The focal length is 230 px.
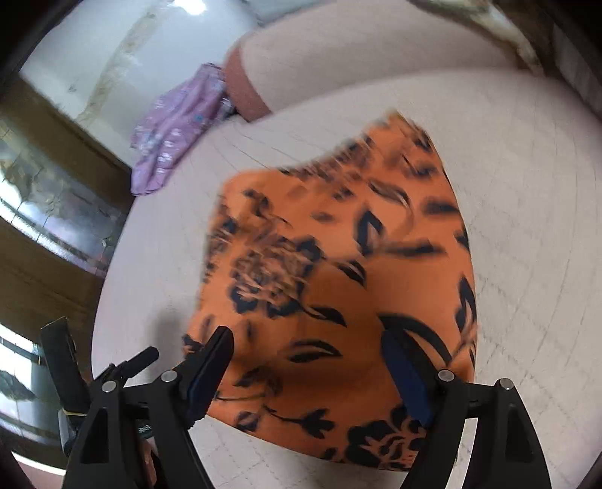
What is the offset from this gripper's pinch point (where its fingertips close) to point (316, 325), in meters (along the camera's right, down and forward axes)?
(0.005, 0.000, 0.004)

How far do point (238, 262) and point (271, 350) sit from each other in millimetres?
79

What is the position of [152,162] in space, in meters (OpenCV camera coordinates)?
(-0.451, -0.299, 0.529)

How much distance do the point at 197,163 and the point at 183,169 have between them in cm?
6.7

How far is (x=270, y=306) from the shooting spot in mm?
154

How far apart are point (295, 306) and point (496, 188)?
0.190 meters

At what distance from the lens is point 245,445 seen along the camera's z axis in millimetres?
138

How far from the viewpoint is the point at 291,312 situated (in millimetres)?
144

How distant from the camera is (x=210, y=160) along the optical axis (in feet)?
1.495

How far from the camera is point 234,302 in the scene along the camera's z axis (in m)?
0.170

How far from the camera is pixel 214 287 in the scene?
0.613ft

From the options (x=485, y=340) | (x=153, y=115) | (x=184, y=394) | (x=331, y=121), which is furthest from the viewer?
(x=153, y=115)

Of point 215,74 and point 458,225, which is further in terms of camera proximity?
point 215,74

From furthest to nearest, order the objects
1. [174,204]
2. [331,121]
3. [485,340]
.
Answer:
1. [174,204]
2. [331,121]
3. [485,340]

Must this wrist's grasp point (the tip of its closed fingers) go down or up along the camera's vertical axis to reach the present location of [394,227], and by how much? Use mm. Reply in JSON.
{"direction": "up", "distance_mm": 59}

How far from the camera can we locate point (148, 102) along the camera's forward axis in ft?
2.125

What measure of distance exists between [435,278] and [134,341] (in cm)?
38.5

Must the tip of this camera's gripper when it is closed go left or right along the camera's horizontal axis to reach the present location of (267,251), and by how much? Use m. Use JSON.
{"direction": "left", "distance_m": 0.030}

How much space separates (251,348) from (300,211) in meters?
0.108

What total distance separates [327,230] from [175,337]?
211 mm

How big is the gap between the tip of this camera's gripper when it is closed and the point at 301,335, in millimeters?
9

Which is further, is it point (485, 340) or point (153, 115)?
point (153, 115)

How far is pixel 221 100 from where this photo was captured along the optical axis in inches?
18.82

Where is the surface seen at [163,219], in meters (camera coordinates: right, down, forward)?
(-0.300, -0.094, 0.422)

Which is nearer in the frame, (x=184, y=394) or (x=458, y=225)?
(x=184, y=394)

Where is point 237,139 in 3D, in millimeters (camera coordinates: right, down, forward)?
(-154, -282, 459)

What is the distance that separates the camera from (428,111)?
222mm
